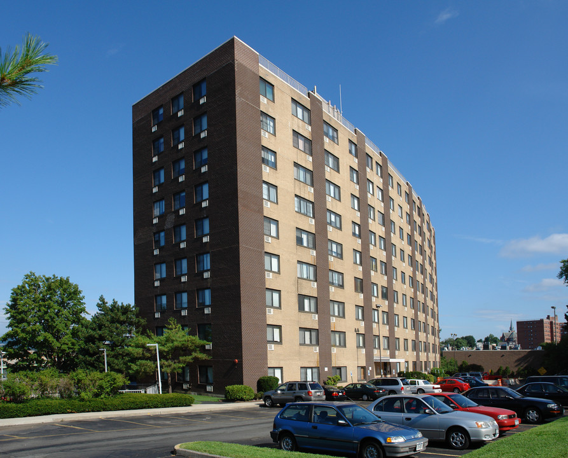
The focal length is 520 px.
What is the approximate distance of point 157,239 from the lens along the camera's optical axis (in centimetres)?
5066

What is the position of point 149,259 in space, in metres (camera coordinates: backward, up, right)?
(-51.12, -2.97, -13.25)

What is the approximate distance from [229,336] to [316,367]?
11149 mm

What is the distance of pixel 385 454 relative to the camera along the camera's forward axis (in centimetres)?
1400

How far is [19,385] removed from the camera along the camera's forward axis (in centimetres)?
2795

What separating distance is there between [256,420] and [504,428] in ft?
42.9

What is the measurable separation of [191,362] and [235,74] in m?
24.3

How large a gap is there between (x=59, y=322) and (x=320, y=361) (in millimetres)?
24630

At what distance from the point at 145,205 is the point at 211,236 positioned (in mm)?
12044

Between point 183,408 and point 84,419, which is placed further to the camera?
point 183,408

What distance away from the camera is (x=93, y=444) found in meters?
18.8

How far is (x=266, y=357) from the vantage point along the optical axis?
137ft

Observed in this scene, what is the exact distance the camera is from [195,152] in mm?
47156

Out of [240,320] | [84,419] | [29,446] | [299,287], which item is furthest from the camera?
[299,287]

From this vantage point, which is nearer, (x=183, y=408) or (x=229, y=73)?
(x=183, y=408)

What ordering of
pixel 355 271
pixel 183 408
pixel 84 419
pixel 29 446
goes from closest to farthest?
pixel 29 446, pixel 84 419, pixel 183 408, pixel 355 271

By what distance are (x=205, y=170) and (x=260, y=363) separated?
17.1m

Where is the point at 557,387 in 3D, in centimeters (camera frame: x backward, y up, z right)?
(-2681, -815, 1409)

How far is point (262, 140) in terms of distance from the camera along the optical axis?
4553cm

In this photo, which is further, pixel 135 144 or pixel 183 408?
pixel 135 144

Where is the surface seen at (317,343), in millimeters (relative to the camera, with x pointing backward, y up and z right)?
(-48750, -10757, 3159)

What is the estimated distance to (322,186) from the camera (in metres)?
53.0

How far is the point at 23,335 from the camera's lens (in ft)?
156
